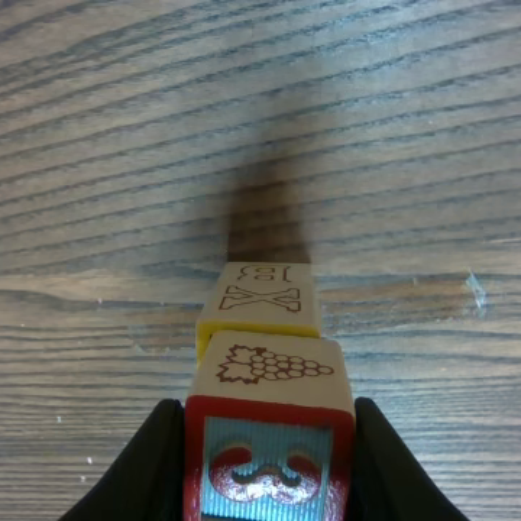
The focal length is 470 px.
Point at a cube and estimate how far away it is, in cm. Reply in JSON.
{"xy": [269, 410], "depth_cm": 8.1}
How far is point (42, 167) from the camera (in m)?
0.167
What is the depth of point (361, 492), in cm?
7.7
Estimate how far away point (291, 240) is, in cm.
16.6
